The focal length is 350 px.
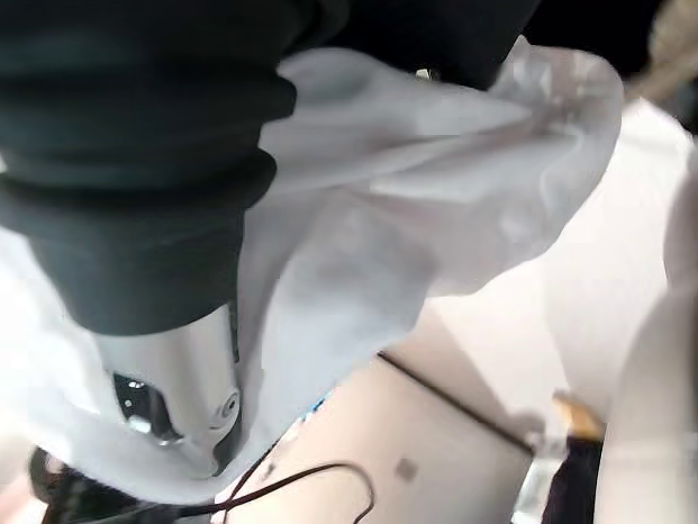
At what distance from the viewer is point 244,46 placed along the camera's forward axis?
0.226 feet

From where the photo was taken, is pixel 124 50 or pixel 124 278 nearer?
pixel 124 50

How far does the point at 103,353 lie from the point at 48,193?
0.146ft

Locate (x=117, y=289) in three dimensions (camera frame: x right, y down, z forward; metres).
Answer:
(-0.055, 0.007, 0.082)

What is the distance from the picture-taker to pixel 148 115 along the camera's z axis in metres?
0.063

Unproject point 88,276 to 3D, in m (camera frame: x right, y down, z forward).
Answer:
(-0.060, 0.003, 0.080)

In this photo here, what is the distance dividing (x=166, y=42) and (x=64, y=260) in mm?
52

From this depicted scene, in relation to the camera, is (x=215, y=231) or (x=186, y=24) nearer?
(x=186, y=24)

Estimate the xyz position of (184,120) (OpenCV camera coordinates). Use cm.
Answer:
(-3.0, -2.6, 6.6)

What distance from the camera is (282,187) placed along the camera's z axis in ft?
0.328

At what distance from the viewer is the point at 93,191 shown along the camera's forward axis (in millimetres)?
69

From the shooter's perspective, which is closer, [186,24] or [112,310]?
[186,24]

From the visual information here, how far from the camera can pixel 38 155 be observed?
66mm

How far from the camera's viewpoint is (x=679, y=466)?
17.6 cm

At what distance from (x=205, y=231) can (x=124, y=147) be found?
0.075 feet

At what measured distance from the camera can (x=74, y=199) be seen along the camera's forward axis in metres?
0.069

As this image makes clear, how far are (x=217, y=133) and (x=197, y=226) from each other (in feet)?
0.068

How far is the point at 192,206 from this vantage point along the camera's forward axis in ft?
0.250

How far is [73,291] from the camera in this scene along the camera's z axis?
0.269 feet

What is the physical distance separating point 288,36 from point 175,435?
0.355ft

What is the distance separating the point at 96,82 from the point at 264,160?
0.035 meters
